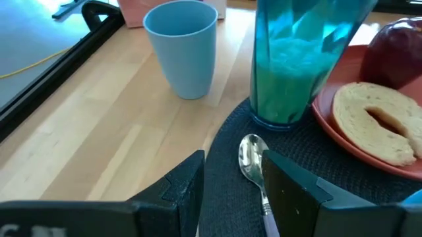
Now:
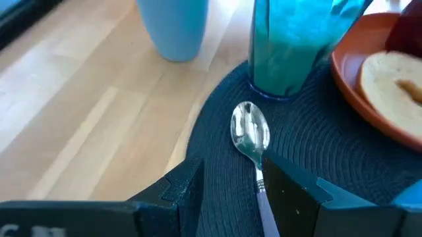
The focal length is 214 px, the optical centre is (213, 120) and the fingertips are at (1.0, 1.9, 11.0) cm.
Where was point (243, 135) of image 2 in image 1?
[250, 165]
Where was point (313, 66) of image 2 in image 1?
[311, 94]
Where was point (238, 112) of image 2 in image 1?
[244, 144]
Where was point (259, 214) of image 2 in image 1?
[266, 234]
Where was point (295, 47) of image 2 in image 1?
[292, 78]
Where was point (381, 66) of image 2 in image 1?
[352, 95]
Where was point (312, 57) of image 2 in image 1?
[309, 86]
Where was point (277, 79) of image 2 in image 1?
[279, 108]
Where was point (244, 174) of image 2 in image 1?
[251, 199]
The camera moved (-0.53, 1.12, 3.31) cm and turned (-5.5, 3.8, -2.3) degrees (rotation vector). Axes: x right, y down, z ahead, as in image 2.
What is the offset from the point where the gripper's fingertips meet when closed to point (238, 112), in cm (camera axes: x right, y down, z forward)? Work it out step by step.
In image 1: (244, 144)
Lens distortion: small
Without the rotation = (244, 144) rotated by (5.5, -3.8, 2.3) degrees = (229, 124)
Disparity in y = 124 - 112 = 12 px
Pixels from centre = 124 - 120 = 4 px
Depth = (focal length * move down - pixels from centre * move ahead) / disparity = (214 * 1.12 - 4 * 3.31) / 12 = (239.68 - 13.24) / 12 = 226.44 / 12 = 18.9 cm
Right of the camera = (x - centre x) * depth / focal length = (238 - 213) * 18.9 / 214 = 2.2 cm
Down from the camera = (y - centre y) * depth / focal length = (112 - 120) * 18.9 / 214 = -0.7 cm
Offset = (right, down, depth) - fingertips = (2.2, -0.7, 18.9) - (1.0, 1.9, 11.0) = (1.2, -2.6, 7.9) cm
Would the fingertips close on that exact spot? no
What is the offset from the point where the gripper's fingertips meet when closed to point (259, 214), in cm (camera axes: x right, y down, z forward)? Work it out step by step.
In image 1: (266, 234)
Lens distortion: small
Without the rotation = (266, 234) rotated by (5.5, -3.8, 2.3) degrees = (245, 209)
Disparity in x = 245 - 259 = -14 px
Pixels from centre = 245 - 213 = 32 px
Depth = (focal length * move right - pixels from centre * move ahead) / disparity = (214 * (-0.53) - 32 * 3.31) / (-14) = (-113.42 - 105.92) / (-14) = -219.34 / (-14) = 15.7 cm
Right of the camera = (x - centre x) * depth / focal length = (259 - 213) * 15.7 / 214 = 3.4 cm
Down from the camera = (y - centre y) * depth / focal length = (214 - 120) * 15.7 / 214 = 6.9 cm
Offset = (right, down, depth) - fingertips = (3.4, 6.9, 15.7) - (1.0, 1.9, 11.0) = (2.4, 5.0, 4.7) cm
Would the fingertips close on that exact spot? no
